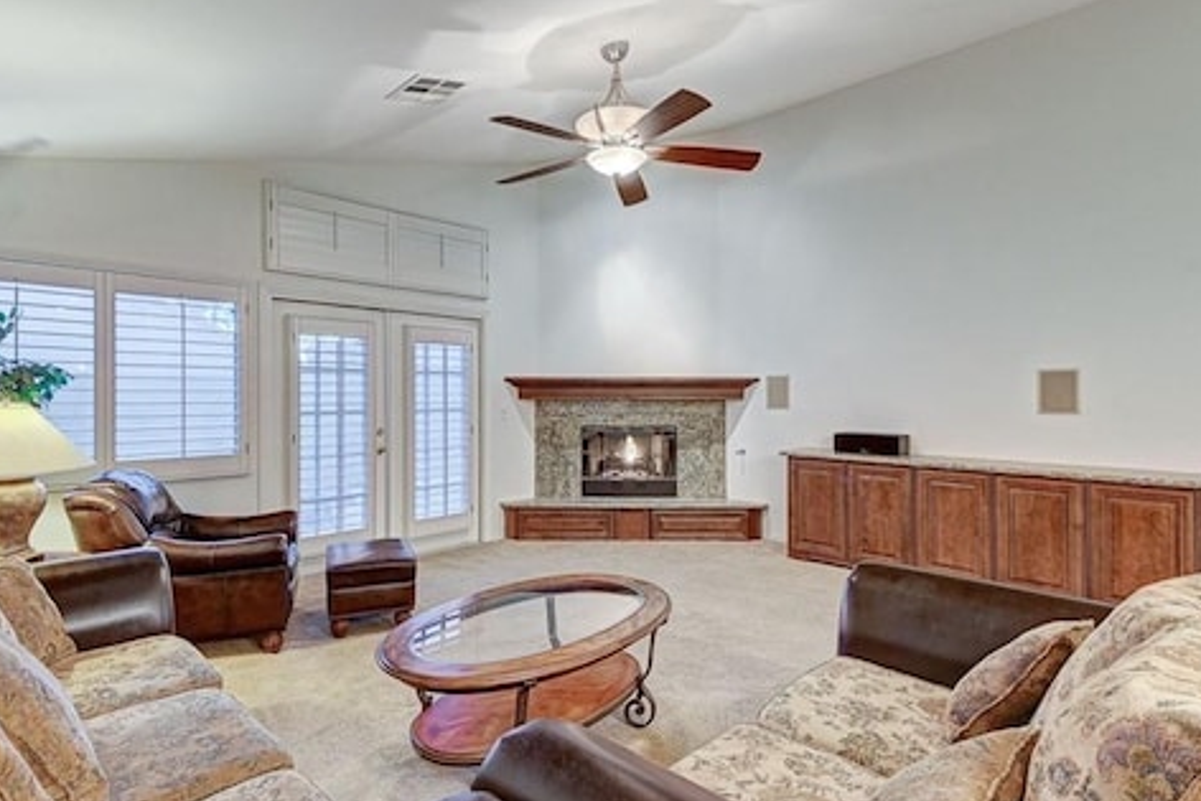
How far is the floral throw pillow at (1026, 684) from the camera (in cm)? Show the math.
Edge pixels: (953, 740), (1075, 619)
True size ~ 39.8 cm
Size in the image = sqrt((1075 - 953)**2 + (740 - 619)**2) = 172 px
Focal length ~ 720 px
Depth = focal length * true size / size in the image = 720 * 39.8 / 172 = 166.6 cm
